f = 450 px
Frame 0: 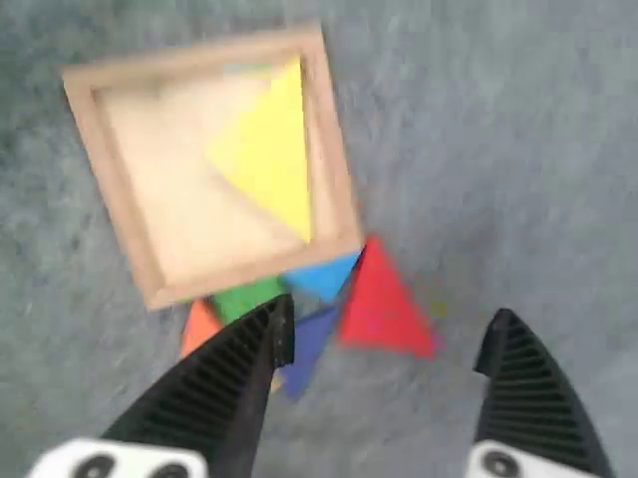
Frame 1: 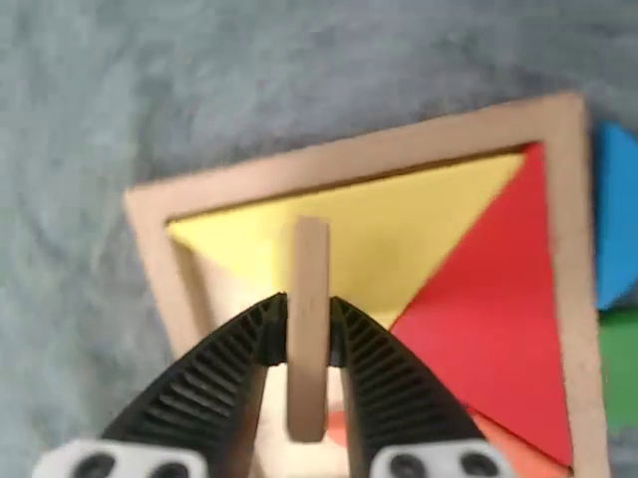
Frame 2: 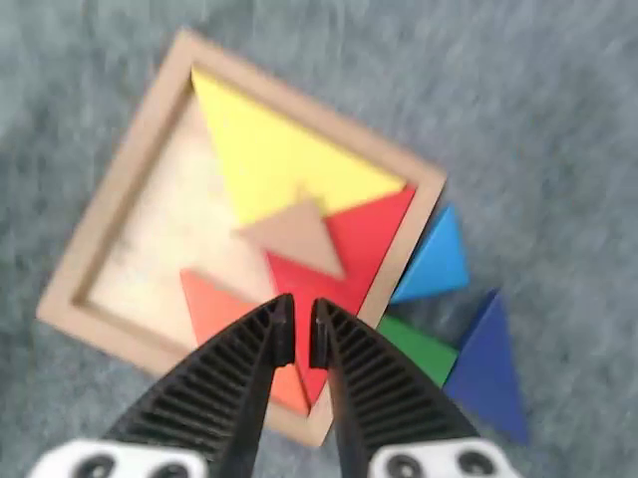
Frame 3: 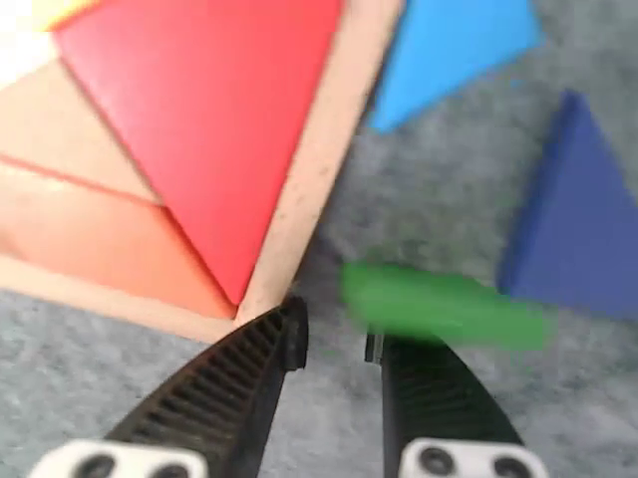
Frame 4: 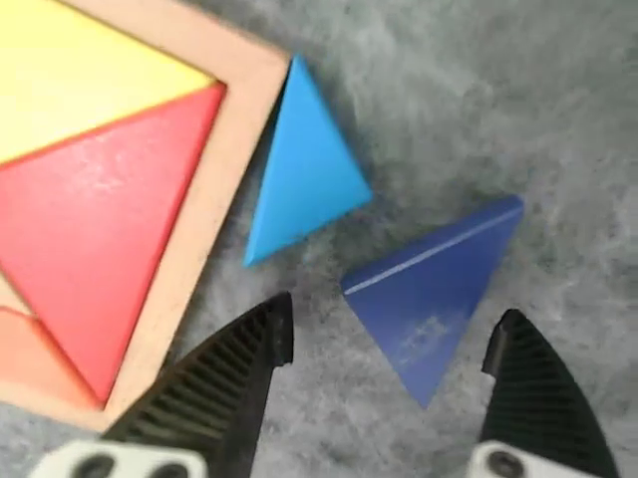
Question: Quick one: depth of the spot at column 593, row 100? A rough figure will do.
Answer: about 10 centimeters

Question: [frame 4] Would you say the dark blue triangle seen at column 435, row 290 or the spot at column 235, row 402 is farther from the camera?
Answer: the dark blue triangle seen at column 435, row 290

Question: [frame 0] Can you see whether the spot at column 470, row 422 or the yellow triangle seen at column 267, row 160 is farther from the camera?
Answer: the spot at column 470, row 422

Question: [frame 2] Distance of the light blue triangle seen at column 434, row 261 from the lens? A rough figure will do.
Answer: about 19 centimeters

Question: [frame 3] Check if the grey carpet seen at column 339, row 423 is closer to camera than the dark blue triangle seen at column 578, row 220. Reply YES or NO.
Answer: NO

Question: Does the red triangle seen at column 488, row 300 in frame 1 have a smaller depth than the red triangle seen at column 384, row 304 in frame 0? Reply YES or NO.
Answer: YES

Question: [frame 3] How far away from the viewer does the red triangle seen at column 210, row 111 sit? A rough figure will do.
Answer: about 10 centimeters

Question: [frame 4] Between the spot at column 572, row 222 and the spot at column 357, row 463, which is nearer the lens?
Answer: the spot at column 572, row 222

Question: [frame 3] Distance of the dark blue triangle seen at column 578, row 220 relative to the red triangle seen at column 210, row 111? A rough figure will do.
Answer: about 9 centimeters

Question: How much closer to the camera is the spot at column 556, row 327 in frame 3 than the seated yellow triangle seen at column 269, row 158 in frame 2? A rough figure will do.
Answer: 6 centimeters

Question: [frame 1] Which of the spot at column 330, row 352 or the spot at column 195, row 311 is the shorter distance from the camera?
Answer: the spot at column 330, row 352

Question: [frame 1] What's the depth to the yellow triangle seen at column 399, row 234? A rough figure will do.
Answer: about 13 centimeters

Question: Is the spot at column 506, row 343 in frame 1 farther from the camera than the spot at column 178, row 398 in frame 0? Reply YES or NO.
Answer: YES

